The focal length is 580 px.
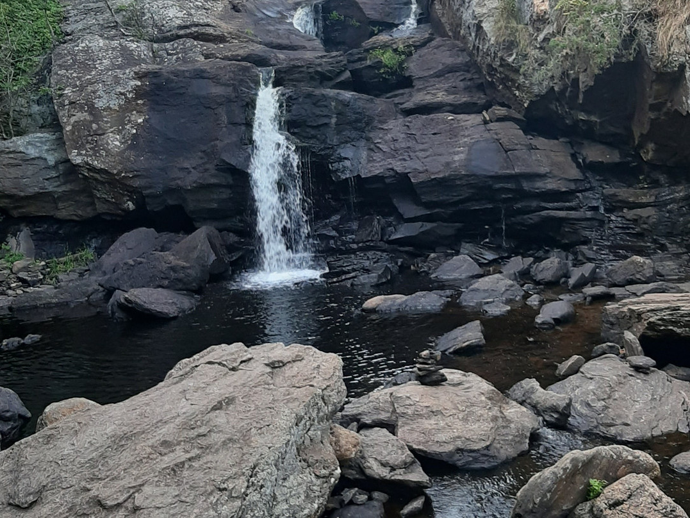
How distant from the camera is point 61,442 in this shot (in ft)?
15.9

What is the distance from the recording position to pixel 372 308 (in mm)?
12649

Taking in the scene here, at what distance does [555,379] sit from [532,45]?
1101cm

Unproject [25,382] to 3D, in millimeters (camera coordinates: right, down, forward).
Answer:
(-5375, 2078, 9716)

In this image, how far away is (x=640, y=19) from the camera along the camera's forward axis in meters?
12.8

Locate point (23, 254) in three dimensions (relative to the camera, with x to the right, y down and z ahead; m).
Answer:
(-10.24, -0.15, 18.35)

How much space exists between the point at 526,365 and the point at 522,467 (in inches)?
119

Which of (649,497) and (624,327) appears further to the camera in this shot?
(624,327)

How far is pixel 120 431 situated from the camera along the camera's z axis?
15.8 feet

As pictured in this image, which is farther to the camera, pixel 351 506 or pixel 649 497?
pixel 351 506

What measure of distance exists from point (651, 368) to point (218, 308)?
31.4 ft

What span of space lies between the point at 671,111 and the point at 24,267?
58.9 ft

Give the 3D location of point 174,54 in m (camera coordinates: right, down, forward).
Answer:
(-5.97, -7.17, 20.20)

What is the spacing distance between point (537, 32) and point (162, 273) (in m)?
11.9

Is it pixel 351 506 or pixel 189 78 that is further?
pixel 189 78

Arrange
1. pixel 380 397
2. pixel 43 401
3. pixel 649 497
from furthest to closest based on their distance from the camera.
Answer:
pixel 43 401 > pixel 380 397 > pixel 649 497

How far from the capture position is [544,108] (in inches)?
642

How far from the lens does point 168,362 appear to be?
1016 centimetres

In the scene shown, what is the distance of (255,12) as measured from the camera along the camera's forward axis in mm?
23701

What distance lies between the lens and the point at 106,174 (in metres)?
17.3

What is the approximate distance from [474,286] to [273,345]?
24.5ft

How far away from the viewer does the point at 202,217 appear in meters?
17.8

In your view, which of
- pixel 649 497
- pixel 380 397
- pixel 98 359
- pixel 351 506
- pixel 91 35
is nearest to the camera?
pixel 649 497
